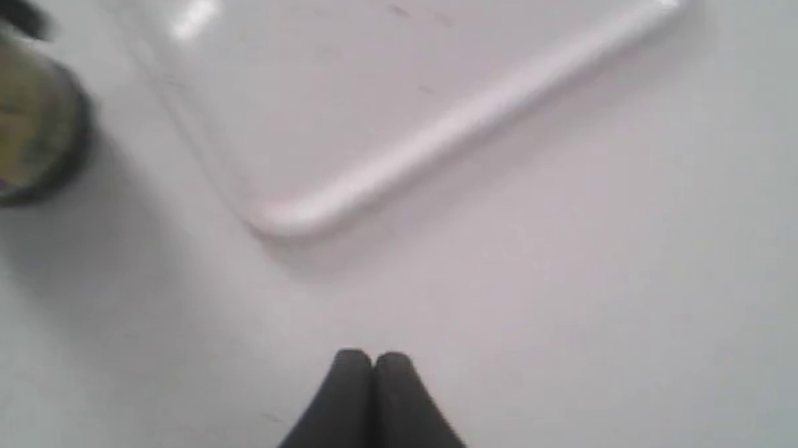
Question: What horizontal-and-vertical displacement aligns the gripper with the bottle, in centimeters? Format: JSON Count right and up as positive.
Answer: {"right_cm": -12.3, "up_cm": 3.2}

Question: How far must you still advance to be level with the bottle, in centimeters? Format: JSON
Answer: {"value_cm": 13.5}

